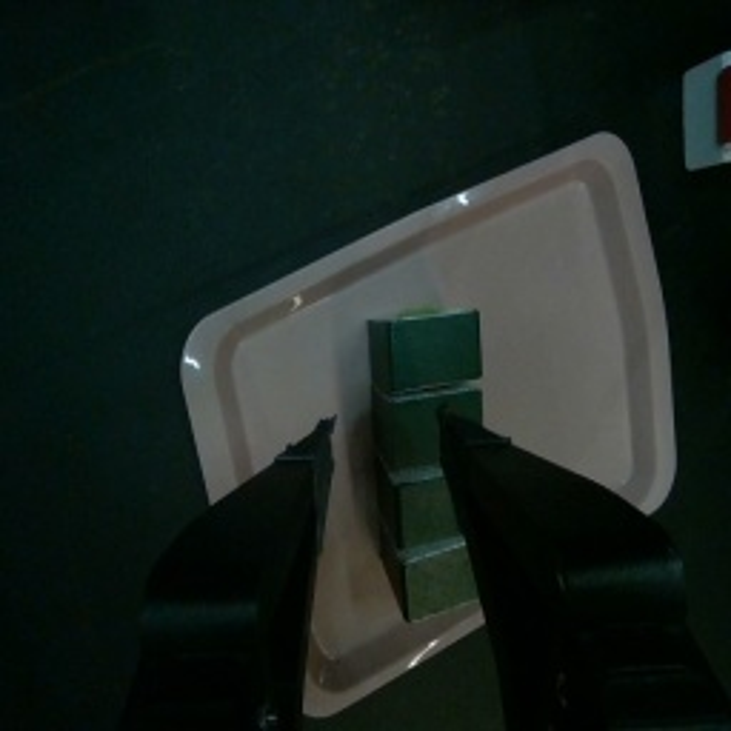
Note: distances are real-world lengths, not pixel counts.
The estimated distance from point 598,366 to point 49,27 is twenty-six centimetres.
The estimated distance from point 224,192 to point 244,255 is two centimetres.
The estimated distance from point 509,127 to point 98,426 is twenty centimetres.
